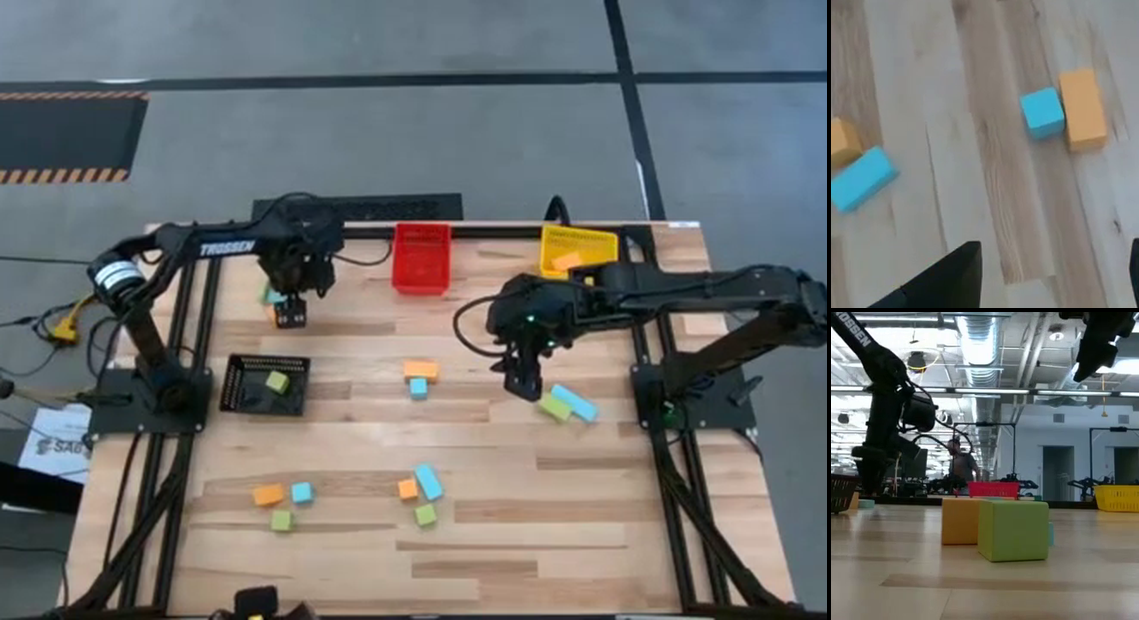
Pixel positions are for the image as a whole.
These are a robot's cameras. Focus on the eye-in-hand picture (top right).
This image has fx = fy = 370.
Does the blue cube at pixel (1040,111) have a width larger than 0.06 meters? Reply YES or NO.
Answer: NO
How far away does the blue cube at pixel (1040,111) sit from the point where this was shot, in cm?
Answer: 30.2 centimeters, roughly.
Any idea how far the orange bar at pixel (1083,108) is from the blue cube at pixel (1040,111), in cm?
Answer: The distance is about 3.4 centimeters.
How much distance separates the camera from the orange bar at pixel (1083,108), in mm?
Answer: 299 millimeters, roughly.
